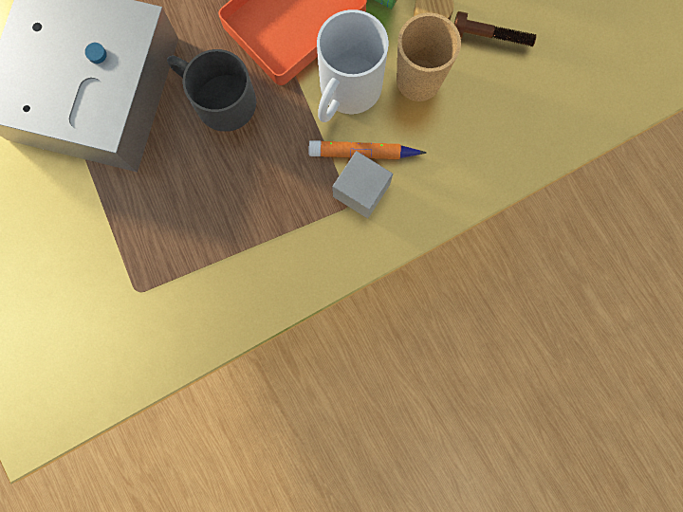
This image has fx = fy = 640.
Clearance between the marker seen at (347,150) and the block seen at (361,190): 0.5 cm
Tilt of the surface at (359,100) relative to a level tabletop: 90°
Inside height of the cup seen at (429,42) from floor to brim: 9.2 cm
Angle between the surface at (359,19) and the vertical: 0°
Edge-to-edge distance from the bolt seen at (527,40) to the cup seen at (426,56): 3.7 cm
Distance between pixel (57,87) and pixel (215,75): 18.1 cm
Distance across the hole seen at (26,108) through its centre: 0.8 cm
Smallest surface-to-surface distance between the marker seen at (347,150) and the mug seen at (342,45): 2.5 cm
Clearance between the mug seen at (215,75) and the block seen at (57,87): 1.0 cm
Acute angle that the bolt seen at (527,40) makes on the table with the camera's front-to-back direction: 77°
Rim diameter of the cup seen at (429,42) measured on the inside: 6.1 cm
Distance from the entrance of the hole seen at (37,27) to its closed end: 1.1 cm
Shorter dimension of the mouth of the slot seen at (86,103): 2.8 cm
